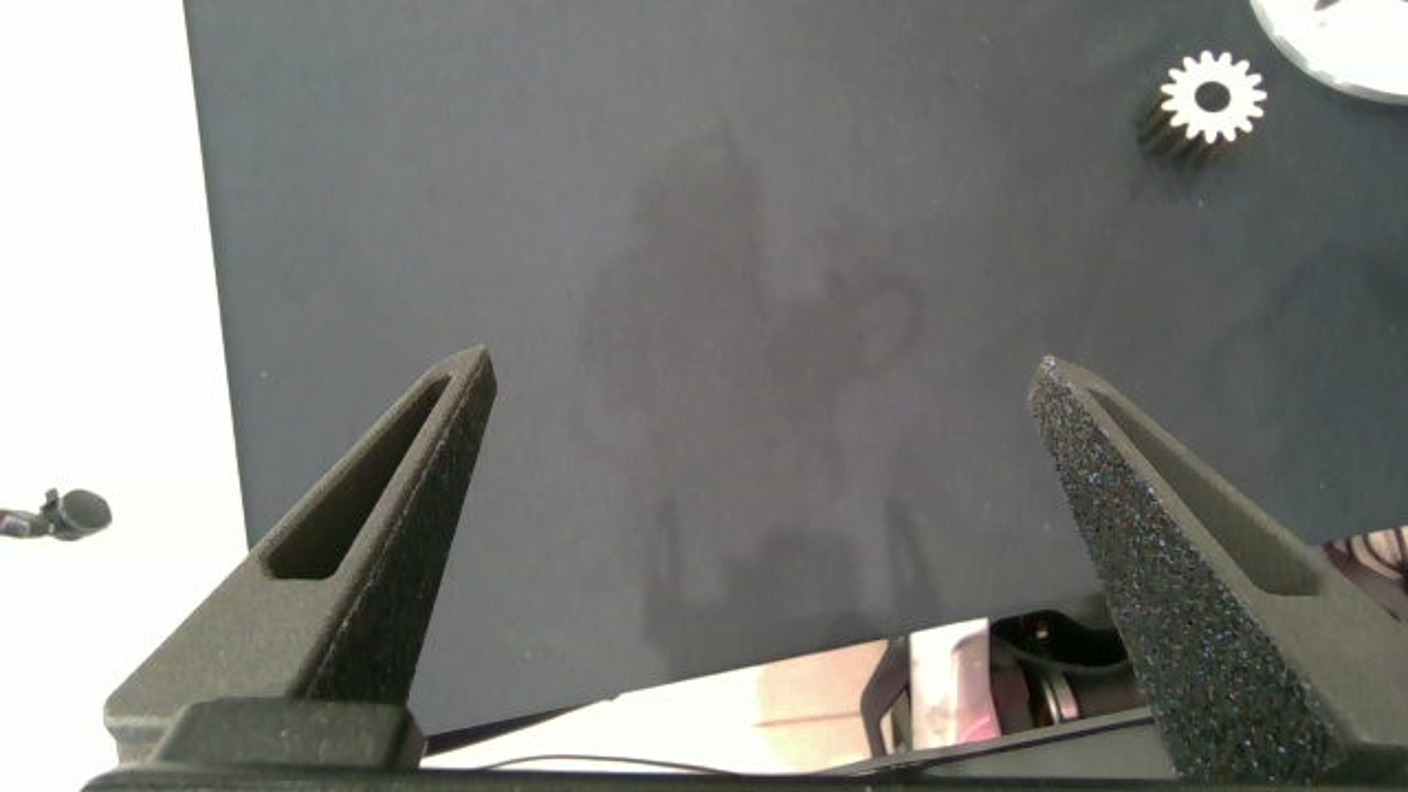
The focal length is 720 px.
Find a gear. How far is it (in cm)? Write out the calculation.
Location: (1204, 108)
Endpoints: (1162, 88), (1248, 133)
Size in pixels = sqrt((1248 - 1162)**2 + (133 - 88)**2) = 97 px
True size ~ 4.1 cm
Distance from the camera = focal length * true size / size in pixels = 720 * 4.1 / 97 = 30.4 cm
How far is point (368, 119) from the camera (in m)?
0.378
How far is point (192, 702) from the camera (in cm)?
6.2
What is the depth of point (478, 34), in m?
0.379
